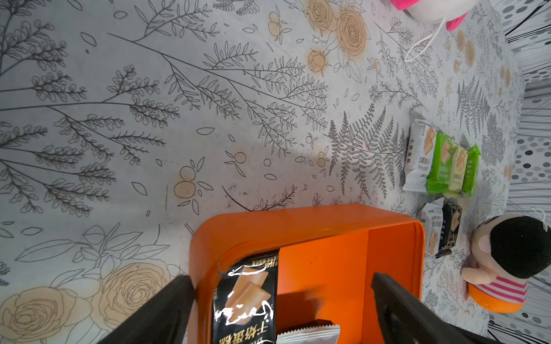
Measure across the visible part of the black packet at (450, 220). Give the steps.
Physical span ≈ 8.2 cm
Endpoints: (445, 255), (453, 201)
Span in pixels = √((453 - 445)² + (255 - 201)²) = 55 px
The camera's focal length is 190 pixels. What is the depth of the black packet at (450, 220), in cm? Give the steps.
Distance = focal length × physical span / span in pixels = 190 × 8.2 / 55 = 28.3 cm
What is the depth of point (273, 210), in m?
0.159
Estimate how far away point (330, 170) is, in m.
0.190
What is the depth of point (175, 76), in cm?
12.0
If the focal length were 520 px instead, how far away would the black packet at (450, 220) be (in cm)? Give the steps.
Distance = focal length × physical span / span in pixels = 520 × 8.2 / 55 = 77.5 cm
